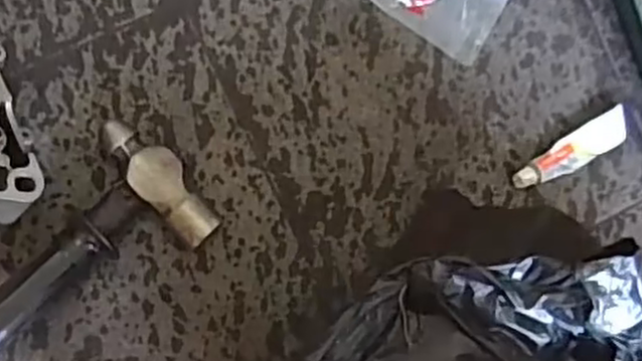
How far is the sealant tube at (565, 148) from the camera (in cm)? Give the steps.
Edge pixels: (513, 185), (626, 120)
Actual size ≈ 10.5 cm
Size in pixels = √((626 - 513)² + (185 - 120)²) = 130 px
Focal length ≈ 720 px
Depth = focal length × actual size / size in pixels = 720 × 10.5 / 130 = 58.2 cm
